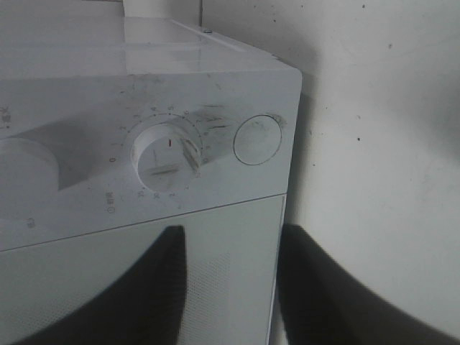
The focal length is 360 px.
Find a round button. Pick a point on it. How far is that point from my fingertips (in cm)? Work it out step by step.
Where the fingertips would meet: at (230, 252), depth ≈ 12.0 cm
Round button: at (257, 138), depth ≈ 23.3 cm
Forward = object depth − fingertip depth = 23.3 − 12.0 = 11.3 cm
Right of the fingertips ≈ 1.8 cm
Down from the fingertips ≈ -4.5 cm
Total distance = √(forward² + right² + down²) = √(11.3² + 1.8² + (-4.5)²) = 12.3 cm
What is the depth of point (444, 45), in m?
0.161
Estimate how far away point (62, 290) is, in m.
0.223
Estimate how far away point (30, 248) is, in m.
0.203
